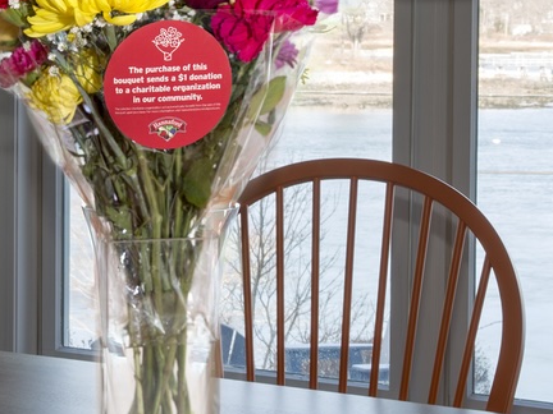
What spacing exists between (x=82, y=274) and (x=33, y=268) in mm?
1898

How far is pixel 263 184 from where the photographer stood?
74.7 inches

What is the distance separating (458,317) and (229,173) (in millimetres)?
1647

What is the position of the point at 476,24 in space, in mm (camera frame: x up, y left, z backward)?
(401, -439, -2616)

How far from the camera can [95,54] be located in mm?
1065

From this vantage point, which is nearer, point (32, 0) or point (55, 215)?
point (32, 0)

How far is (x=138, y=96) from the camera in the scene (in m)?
1.06

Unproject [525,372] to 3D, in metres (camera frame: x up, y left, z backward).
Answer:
(-0.37, -0.55, -2.66)

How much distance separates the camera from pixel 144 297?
1.11 metres

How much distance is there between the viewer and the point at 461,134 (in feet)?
8.63

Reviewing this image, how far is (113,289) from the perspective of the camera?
3.64 feet

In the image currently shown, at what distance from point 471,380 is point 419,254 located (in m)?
1.03

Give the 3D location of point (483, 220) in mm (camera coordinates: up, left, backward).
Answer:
(-20, -307, -1777)

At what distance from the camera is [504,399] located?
5.44 feet

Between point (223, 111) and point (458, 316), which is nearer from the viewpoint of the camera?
point (223, 111)

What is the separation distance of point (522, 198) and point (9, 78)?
174cm

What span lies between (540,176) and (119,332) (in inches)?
66.3

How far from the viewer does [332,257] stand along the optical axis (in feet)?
9.19

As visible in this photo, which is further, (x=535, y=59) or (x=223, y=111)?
(x=535, y=59)

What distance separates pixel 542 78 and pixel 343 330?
1.06 m

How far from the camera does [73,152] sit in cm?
110
